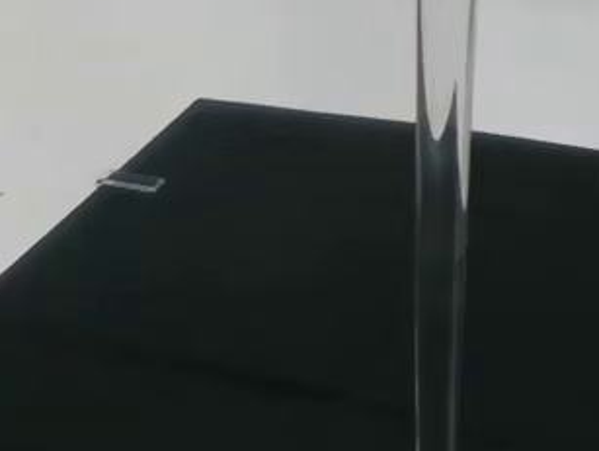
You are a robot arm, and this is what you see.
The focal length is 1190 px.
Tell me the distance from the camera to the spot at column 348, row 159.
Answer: 87.8 centimeters.
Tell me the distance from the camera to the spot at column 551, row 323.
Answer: 69.1 centimeters.
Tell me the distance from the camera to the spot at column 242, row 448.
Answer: 60.4 centimeters.
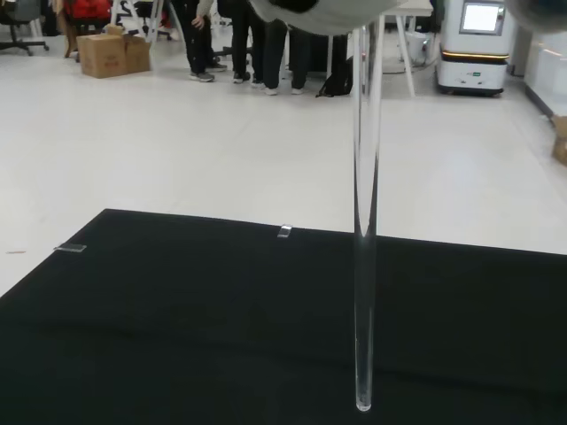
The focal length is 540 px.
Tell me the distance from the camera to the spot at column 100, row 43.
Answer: 450.6 centimeters.
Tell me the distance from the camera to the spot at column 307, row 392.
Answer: 60.4 centimeters.
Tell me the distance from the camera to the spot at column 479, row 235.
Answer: 229.1 centimeters.
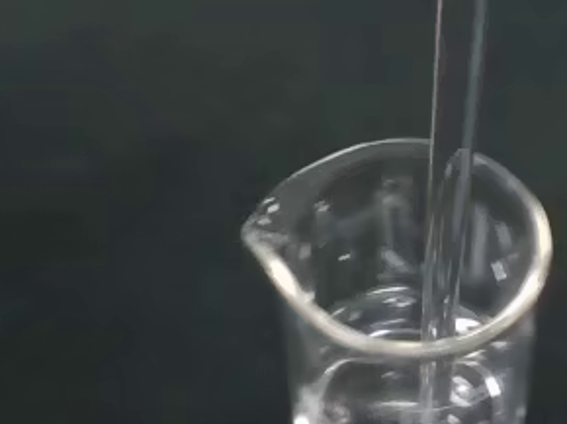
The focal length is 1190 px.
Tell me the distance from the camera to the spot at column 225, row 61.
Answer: 47.6 centimeters.
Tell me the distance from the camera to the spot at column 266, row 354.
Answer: 38.4 centimeters.
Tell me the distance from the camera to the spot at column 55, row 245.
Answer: 42.1 centimeters.
